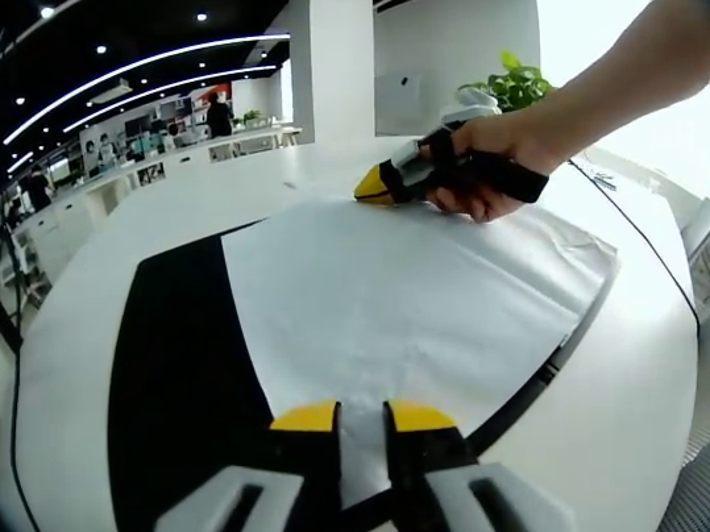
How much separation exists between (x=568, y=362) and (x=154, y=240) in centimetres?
45.8

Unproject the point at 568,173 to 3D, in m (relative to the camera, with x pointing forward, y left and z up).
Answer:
(0.696, -0.717, 0.324)

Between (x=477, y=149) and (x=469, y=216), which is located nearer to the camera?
(x=477, y=149)

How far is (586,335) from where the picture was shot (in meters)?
0.143

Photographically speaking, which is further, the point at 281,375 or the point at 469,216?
the point at 469,216

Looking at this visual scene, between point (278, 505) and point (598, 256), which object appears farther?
point (598, 256)

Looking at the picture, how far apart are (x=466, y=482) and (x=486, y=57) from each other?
10.075 feet

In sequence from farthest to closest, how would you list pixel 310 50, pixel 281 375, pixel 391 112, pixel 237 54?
pixel 237 54 > pixel 391 112 > pixel 310 50 > pixel 281 375

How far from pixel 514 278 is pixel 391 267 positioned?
0.317ft

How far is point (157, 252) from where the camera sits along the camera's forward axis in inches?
10.91

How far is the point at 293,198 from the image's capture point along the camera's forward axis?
395 mm

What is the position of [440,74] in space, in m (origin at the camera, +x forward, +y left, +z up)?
(2.424, -0.924, 2.123)

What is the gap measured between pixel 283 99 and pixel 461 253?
6762mm

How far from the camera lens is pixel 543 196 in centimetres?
41.4

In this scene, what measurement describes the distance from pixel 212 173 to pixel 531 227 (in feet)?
2.476

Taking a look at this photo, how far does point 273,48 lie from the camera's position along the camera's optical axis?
466.8 centimetres

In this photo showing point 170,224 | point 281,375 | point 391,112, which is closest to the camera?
point 281,375

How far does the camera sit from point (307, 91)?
2404 mm

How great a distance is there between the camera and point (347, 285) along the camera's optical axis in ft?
0.653

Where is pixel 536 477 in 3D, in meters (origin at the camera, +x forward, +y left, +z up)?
(0.076, -0.081, -0.094)

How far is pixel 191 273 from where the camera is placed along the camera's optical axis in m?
0.231

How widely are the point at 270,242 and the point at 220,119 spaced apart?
448.5 cm

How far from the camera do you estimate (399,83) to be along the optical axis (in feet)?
9.483
